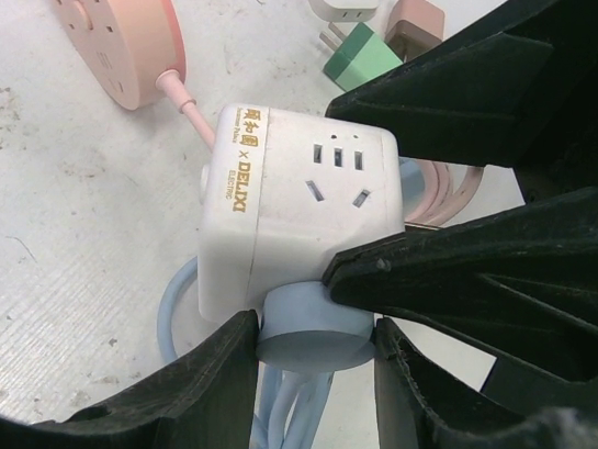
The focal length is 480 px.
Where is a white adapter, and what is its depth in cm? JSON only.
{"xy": [303, 180], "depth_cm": 13.4}
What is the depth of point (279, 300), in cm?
13.2
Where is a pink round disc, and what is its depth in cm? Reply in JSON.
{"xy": [125, 33], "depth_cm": 21.6}
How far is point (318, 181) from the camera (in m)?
0.134
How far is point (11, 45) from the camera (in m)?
0.268
